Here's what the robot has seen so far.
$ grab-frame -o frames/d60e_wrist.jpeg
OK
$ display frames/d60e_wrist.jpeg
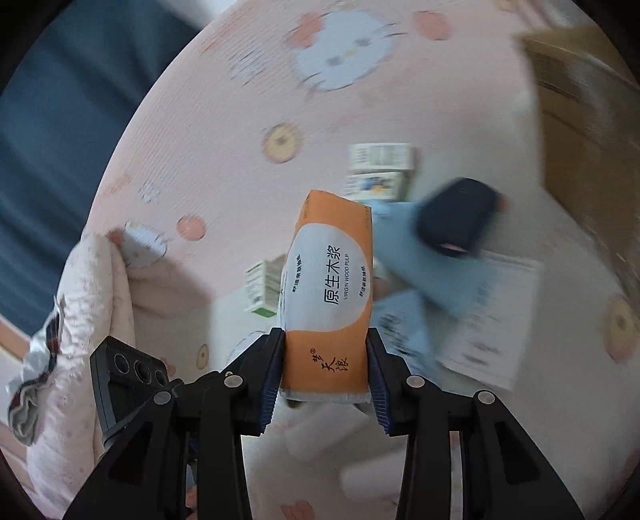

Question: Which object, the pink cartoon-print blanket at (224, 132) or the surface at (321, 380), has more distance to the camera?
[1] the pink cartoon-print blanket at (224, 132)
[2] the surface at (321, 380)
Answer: 1

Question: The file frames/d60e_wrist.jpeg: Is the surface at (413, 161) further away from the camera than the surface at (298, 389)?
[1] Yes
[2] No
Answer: 1

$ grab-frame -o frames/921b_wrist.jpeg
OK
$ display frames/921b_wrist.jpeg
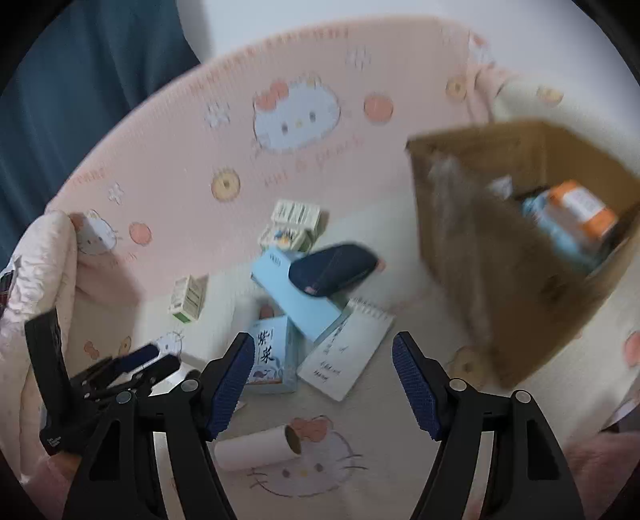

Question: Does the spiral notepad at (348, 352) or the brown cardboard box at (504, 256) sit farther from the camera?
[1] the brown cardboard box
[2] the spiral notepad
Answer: 2

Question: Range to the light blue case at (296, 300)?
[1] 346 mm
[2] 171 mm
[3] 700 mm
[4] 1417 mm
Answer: 1

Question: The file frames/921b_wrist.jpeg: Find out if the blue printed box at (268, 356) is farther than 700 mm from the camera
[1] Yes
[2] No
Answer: 2

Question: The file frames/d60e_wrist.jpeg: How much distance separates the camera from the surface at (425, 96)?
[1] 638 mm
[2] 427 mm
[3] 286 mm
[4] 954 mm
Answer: 3

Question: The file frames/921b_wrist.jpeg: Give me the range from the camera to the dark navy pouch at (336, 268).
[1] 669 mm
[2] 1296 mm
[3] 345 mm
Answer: 3

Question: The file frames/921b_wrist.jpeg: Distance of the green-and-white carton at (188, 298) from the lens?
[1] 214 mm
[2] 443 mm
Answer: 2

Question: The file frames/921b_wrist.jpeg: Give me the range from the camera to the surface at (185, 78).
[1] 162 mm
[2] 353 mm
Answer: 2

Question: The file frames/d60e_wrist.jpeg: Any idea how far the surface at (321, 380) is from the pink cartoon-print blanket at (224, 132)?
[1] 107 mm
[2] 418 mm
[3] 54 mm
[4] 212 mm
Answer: 2

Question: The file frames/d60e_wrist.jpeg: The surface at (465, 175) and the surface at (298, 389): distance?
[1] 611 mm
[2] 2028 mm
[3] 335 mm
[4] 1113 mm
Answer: 3

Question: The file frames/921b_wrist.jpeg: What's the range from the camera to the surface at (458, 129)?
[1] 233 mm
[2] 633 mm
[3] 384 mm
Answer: 1

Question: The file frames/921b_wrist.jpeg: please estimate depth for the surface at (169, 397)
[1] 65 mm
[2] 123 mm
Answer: 1

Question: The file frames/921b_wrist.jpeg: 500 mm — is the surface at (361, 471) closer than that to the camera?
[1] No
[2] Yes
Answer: 2

